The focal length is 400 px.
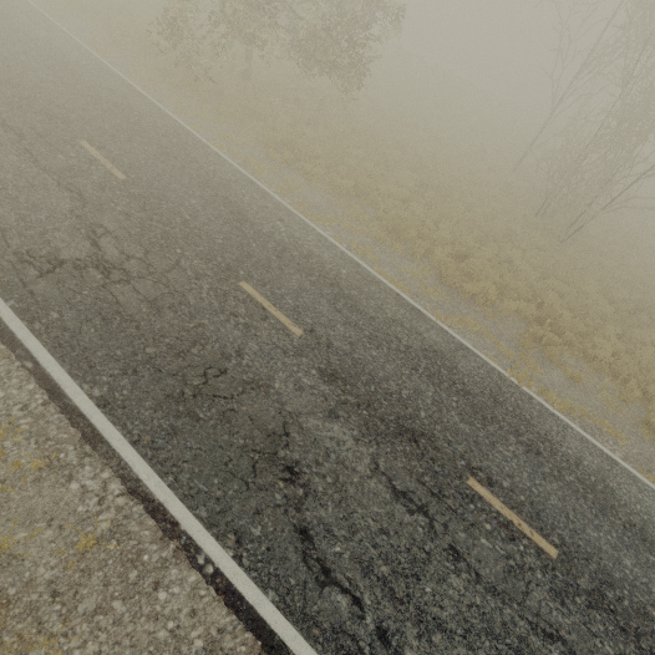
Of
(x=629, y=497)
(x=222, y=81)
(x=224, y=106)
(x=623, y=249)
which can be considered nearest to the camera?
(x=629, y=497)

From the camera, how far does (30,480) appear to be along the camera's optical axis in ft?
16.6

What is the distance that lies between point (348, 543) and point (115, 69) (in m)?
16.8

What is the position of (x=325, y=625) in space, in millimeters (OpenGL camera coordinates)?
(-15, -3604, -4637)

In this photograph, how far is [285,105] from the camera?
59.1 ft

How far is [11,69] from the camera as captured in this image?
11.9 meters

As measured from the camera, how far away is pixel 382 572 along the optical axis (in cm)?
521

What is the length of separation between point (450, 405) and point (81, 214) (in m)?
8.37

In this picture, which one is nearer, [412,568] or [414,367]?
[412,568]

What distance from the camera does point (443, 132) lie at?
24.0 meters

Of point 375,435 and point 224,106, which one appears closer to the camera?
point 375,435

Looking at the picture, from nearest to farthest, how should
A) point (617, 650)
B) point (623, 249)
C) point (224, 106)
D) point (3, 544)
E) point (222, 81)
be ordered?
point (3, 544)
point (617, 650)
point (224, 106)
point (222, 81)
point (623, 249)

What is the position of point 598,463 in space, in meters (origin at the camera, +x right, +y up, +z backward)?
(5.84, -2.94, -8.09)

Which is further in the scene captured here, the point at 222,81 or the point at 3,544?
the point at 222,81

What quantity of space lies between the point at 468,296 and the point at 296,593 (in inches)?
360

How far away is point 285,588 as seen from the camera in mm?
4809

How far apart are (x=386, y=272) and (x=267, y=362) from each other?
5.40m

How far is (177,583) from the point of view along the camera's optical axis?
4666 mm

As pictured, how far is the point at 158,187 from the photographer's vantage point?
33.0ft

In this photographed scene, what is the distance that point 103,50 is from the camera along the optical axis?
15.5 metres

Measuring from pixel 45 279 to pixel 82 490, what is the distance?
384 cm
